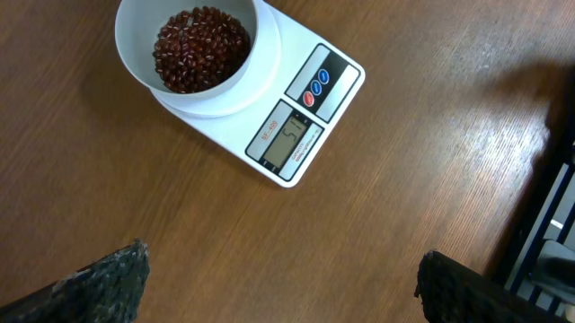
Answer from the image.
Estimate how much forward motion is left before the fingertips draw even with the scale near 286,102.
Approximately 8.9 inches.
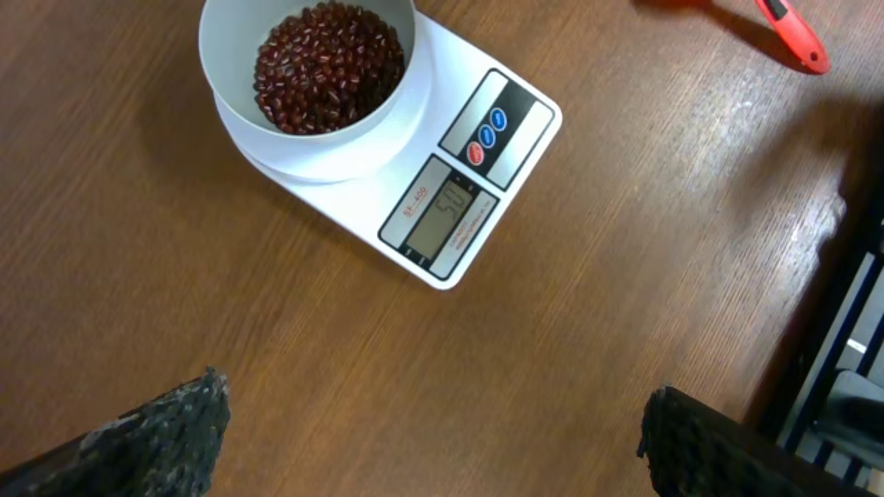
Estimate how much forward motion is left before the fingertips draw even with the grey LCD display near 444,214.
Approximately 8.2 inches.
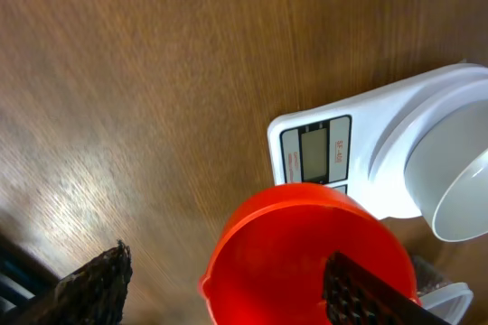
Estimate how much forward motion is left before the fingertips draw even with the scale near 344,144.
Approximately 5.7 inches.
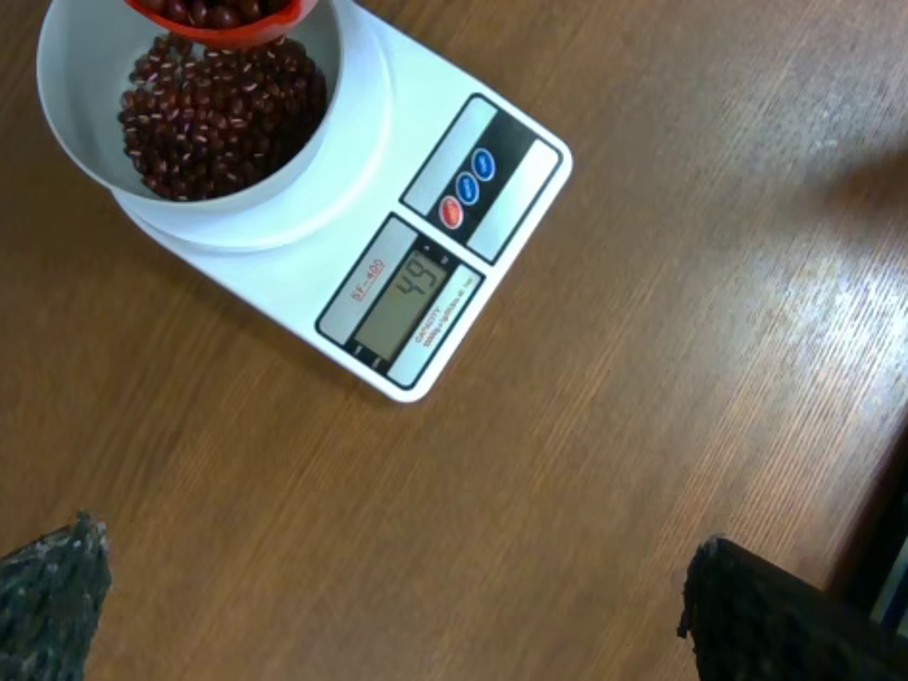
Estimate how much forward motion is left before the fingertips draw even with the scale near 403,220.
Approximately 8.9 inches.
